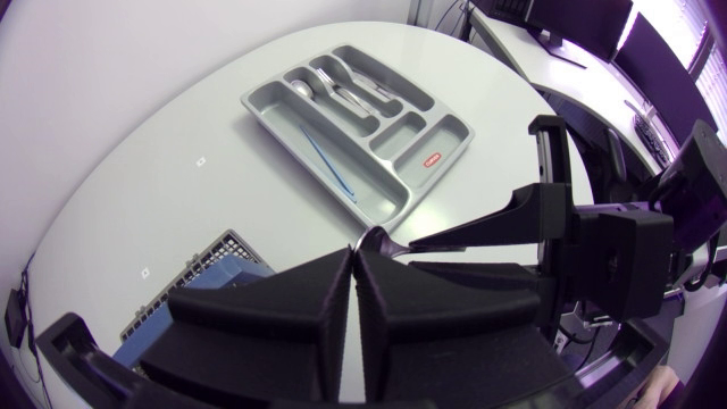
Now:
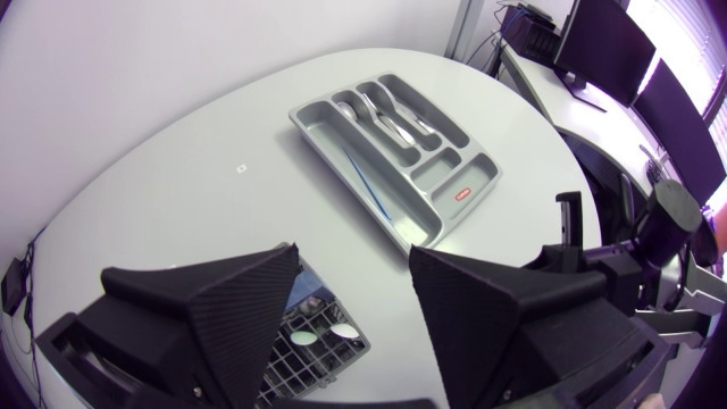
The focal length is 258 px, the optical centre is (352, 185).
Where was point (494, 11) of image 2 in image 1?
out of view
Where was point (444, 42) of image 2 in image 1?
[406, 10]
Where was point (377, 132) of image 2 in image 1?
[334, 105]
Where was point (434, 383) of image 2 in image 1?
hidden
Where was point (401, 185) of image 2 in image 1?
[362, 157]
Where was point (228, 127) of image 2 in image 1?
[187, 123]
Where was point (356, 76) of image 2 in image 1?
[309, 52]
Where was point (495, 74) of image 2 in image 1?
[467, 38]
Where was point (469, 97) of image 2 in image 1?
[434, 60]
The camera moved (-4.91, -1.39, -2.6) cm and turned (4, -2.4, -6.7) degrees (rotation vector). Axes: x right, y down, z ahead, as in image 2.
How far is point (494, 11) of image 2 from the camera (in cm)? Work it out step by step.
Match in image 1: out of view, so can't triangulate
Depth ≈ 98.4 cm
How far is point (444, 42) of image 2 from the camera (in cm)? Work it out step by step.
Match in image 1: (406, 10)
Lens distortion: too large to triangulate
Depth ≈ 107.3 cm
